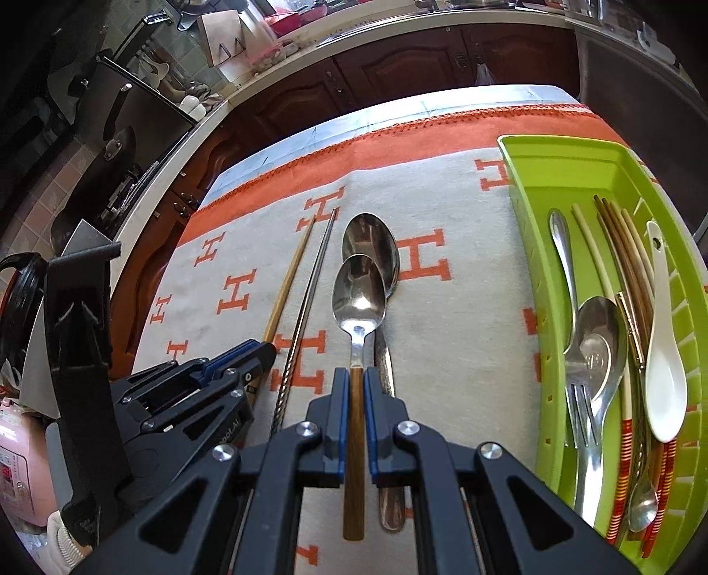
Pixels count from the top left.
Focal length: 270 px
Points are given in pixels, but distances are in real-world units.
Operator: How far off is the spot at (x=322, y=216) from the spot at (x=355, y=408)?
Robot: 0.187 metres
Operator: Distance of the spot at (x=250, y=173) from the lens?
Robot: 0.389 metres
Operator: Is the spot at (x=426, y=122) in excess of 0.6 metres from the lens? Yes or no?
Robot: no
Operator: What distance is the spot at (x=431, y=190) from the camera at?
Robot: 0.206 metres
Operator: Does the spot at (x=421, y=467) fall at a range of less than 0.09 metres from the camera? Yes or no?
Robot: yes
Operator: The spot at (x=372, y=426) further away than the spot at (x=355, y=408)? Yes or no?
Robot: no
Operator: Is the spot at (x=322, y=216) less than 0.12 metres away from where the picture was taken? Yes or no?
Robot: no
